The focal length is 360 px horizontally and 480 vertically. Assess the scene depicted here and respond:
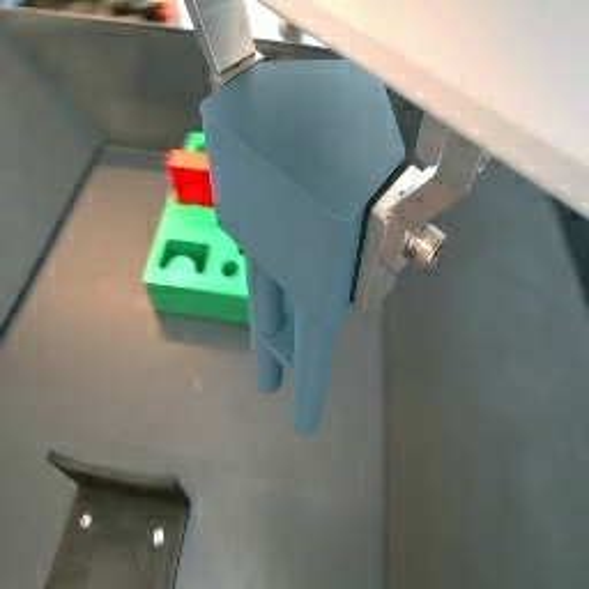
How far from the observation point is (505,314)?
361 mm

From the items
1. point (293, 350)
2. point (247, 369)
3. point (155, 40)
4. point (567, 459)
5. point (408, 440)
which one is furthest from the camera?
point (155, 40)

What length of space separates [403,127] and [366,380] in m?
0.302

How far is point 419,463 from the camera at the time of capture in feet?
1.212

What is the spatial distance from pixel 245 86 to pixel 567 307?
0.334 meters

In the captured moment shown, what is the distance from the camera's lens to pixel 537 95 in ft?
0.196

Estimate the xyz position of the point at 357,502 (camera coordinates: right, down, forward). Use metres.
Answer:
(0.076, 0.169, 0.386)

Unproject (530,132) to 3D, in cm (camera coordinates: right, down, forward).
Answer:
(4.3, -2.1, 6.2)

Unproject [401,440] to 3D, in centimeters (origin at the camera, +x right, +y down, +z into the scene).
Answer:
(12.6, 12.2, 39.6)

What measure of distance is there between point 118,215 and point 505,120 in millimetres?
584

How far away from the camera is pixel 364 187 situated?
0.111 meters

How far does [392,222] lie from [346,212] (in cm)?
1.4

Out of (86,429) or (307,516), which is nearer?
(307,516)

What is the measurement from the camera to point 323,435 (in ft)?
1.367

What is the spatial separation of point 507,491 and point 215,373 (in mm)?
316

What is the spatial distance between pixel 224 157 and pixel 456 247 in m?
0.385

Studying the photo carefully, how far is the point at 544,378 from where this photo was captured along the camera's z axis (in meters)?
0.313

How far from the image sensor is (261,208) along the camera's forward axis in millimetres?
129

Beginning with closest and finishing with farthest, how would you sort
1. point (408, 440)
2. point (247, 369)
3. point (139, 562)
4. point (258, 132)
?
point (258, 132)
point (139, 562)
point (408, 440)
point (247, 369)

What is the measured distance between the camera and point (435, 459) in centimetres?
35.9

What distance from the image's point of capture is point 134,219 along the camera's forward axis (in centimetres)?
55.6

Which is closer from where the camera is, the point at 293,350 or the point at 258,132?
the point at 258,132

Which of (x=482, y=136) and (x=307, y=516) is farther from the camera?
(x=307, y=516)
